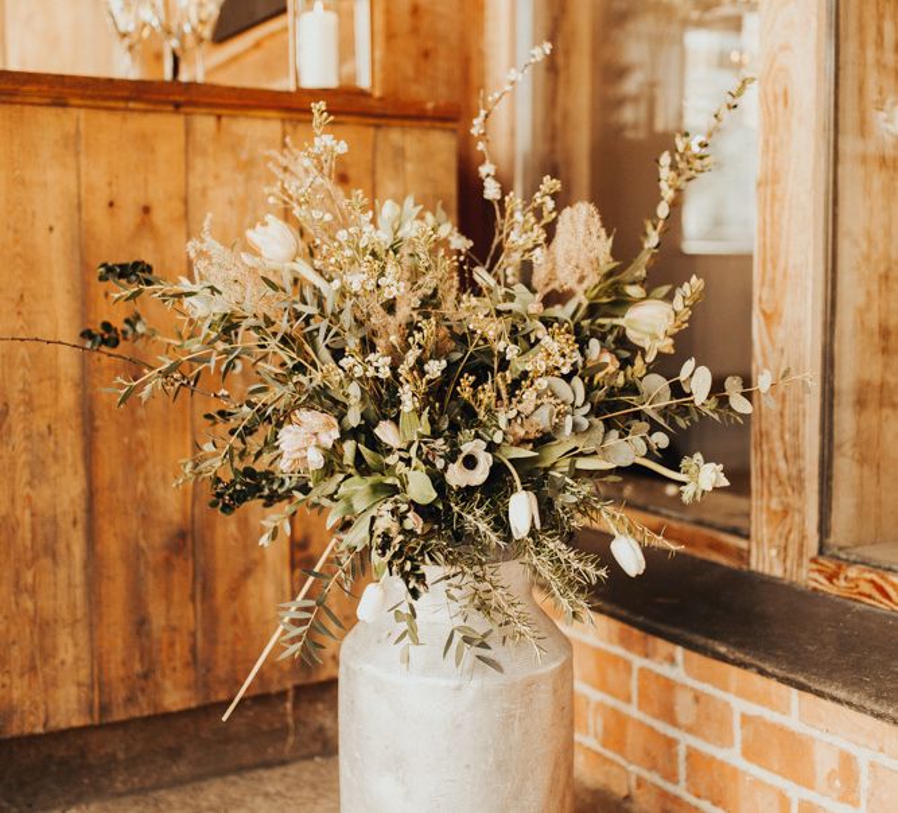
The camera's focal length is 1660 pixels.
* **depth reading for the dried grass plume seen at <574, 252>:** 7ft
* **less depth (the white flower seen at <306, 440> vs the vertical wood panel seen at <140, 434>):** the white flower
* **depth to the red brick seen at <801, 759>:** 8ft
